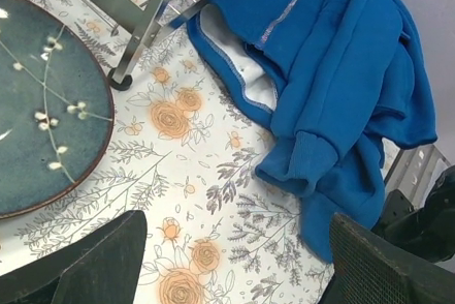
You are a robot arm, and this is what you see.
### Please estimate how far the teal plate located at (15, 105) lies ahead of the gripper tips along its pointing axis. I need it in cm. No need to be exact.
About 16 cm

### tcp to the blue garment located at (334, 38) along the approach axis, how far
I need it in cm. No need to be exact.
About 37 cm

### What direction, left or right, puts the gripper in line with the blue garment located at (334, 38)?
Right

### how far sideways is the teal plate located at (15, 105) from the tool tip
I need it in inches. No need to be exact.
Left by 7 in

